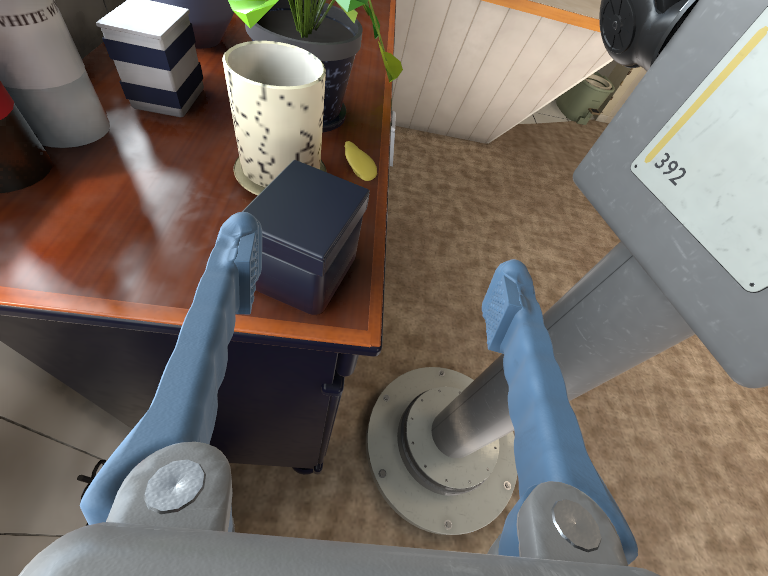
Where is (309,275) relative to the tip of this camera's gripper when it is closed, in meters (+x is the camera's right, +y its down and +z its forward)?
(-0.053, 0.002, 0.085)

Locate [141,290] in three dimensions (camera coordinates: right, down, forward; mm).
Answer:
(-201, 2, 293)

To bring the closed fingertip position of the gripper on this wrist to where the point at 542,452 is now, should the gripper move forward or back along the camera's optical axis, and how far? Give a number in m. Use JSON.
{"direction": "back", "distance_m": 0.086}

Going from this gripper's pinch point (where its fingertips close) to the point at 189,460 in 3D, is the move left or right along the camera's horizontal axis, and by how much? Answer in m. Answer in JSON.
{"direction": "left", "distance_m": 0.034}

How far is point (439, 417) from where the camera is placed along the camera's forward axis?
1099 millimetres

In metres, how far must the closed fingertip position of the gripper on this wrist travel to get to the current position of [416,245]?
1.660

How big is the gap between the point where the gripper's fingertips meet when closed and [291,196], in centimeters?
12.8

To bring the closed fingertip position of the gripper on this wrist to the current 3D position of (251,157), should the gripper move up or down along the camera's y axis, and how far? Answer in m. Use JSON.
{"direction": "up", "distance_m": 0.115}

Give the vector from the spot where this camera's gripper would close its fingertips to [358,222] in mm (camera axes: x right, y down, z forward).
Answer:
(-19, -44, 123)

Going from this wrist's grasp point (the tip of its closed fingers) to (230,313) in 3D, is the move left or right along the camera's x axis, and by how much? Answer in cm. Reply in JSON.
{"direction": "left", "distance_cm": 5.0}

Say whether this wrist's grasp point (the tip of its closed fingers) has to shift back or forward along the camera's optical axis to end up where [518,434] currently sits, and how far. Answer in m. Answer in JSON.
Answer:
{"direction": "back", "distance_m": 0.067}

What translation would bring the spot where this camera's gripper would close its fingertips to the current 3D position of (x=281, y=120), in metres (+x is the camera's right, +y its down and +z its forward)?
(-0.086, -0.134, 0.130)

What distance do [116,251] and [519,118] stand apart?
2477mm

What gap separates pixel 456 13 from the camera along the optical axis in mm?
1688

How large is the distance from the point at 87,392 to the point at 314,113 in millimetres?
553

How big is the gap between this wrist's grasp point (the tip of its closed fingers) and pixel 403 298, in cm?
143.3

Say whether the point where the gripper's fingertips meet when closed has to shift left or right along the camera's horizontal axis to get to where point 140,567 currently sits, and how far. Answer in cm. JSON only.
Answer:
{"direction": "left", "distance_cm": 2.8}

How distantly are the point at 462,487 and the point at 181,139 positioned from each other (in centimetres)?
111.8

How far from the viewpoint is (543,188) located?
2334mm

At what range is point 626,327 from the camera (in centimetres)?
47.5
